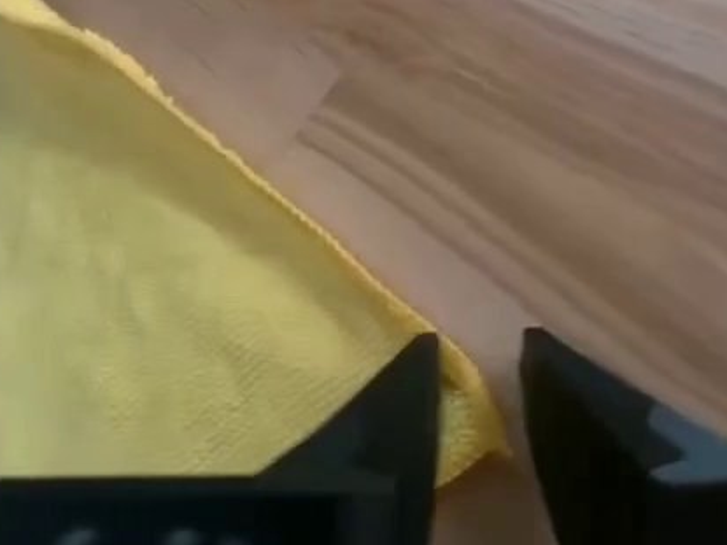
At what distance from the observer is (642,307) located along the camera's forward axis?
0.098m

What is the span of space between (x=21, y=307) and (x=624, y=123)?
15.2cm

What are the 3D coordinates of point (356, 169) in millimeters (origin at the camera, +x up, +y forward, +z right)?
(23, 129, -1)

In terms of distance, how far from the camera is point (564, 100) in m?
0.115

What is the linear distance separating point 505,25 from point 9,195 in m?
0.141

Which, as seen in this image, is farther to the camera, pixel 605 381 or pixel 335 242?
pixel 335 242

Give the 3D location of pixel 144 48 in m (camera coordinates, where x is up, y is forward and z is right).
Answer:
(0.063, 0.166, -0.060)

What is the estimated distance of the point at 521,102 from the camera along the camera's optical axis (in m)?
0.118

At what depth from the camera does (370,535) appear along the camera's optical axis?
45mm

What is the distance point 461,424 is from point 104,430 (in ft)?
0.272

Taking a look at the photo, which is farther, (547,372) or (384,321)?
(384,321)

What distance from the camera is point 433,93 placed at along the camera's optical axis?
12.7cm

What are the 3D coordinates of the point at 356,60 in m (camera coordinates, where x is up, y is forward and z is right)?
(0.051, 0.138, -0.001)

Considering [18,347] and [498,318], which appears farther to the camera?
[18,347]

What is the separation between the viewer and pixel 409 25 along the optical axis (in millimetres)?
135

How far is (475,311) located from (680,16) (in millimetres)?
75

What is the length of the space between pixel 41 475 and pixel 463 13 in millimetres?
144

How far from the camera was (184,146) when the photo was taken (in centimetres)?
14.5

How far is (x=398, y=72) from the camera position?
132 millimetres

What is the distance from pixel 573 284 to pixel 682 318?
0.020 m

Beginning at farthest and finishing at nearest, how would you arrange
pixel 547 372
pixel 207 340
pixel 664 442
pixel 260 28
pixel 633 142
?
pixel 260 28, pixel 207 340, pixel 633 142, pixel 547 372, pixel 664 442

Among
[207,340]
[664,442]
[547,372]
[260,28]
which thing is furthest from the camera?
[260,28]

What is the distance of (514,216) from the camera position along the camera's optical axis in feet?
0.367
